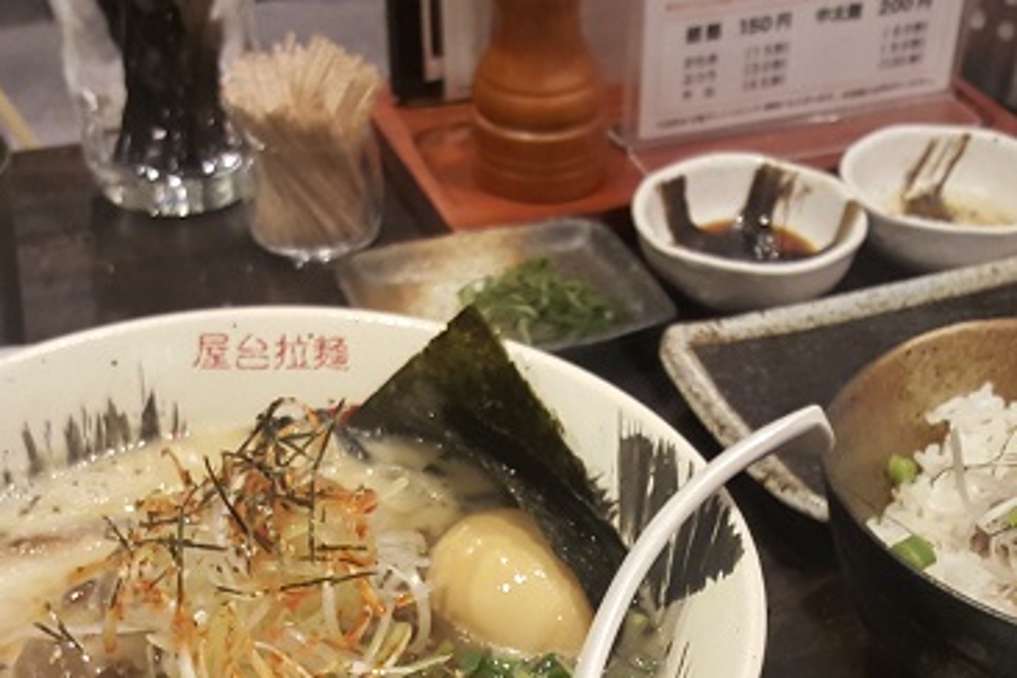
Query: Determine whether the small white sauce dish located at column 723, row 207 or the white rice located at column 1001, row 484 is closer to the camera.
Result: white rice
